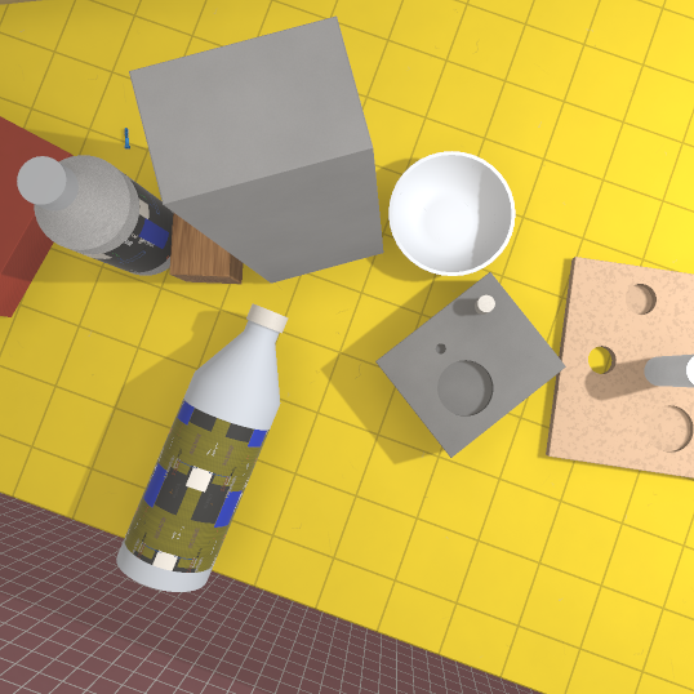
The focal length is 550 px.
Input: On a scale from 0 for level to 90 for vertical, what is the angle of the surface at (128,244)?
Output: 90°
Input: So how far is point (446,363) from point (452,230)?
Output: 122 mm
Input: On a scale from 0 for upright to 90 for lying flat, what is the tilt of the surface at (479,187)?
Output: 45°
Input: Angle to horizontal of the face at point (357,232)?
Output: 90°
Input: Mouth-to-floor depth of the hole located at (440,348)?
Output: 4 mm
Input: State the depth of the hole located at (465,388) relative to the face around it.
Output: 6 mm
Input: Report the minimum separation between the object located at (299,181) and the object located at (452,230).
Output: 10 mm
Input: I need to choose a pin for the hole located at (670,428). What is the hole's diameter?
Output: 39 mm
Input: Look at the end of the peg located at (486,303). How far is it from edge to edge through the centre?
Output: 13 mm
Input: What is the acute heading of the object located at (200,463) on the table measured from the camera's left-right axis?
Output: 68°
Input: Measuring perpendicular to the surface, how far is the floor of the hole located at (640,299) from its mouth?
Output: 8 mm
